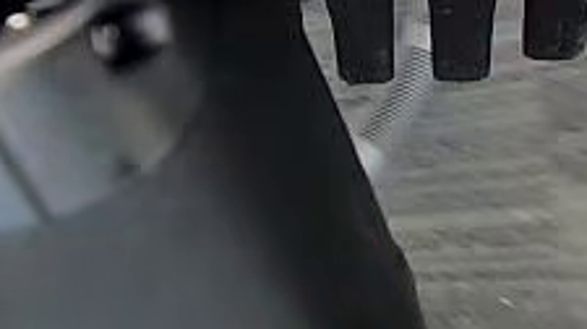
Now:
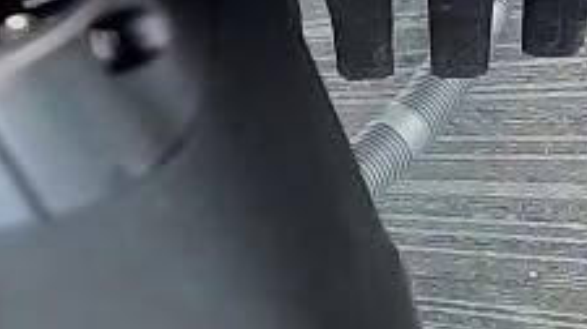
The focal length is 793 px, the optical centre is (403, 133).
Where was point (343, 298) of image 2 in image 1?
on the gripper
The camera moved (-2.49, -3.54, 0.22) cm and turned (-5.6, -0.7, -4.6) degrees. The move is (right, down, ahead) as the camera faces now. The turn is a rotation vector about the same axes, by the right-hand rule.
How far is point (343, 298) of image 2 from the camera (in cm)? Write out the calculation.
In image 1: it moves with the camera, so can't triangulate
Estimated depth: about 6.5 cm
